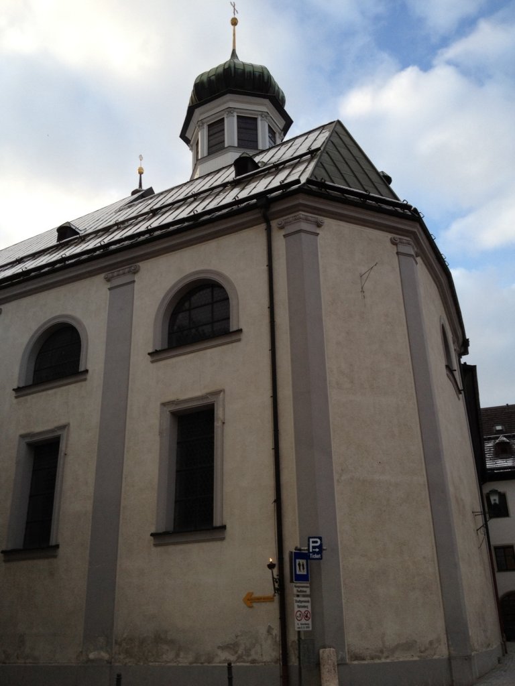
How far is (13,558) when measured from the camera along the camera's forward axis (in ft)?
44.3

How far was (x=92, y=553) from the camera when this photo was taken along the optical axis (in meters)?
12.6

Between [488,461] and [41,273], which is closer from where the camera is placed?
[41,273]

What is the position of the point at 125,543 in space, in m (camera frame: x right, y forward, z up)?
(-2.38, 12.39, -3.61)

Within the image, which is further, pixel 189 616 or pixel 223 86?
pixel 223 86

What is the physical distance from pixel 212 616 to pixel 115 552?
2.32 m

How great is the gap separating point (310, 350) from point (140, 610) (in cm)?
536

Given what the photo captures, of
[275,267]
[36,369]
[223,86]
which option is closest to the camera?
[275,267]

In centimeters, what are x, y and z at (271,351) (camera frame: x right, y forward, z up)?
(25, 1245, -15)

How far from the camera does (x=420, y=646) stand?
1066 centimetres

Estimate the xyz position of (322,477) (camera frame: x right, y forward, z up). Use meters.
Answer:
(1.06, 11.27, -2.20)

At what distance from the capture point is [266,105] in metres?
26.6

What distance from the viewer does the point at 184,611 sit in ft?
37.4

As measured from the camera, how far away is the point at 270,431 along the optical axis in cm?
1189

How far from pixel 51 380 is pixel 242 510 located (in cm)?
560

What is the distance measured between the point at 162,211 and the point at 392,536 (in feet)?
33.6

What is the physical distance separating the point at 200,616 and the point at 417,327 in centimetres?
655

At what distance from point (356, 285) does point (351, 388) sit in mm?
2192

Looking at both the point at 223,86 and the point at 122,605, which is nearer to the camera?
the point at 122,605

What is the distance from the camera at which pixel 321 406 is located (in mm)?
11836

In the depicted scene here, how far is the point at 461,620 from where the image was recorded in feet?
35.8

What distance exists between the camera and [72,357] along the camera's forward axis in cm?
1533

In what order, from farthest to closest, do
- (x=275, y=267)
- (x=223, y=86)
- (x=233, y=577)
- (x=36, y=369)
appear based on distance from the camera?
(x=223, y=86)
(x=36, y=369)
(x=275, y=267)
(x=233, y=577)
